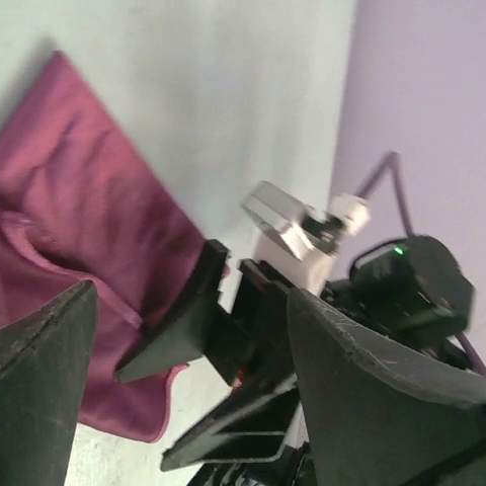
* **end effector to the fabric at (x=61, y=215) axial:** 8.4 centimetres.
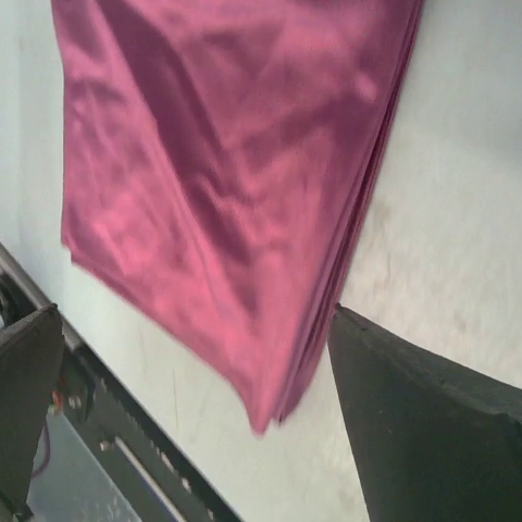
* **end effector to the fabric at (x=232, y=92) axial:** 13.7 centimetres.
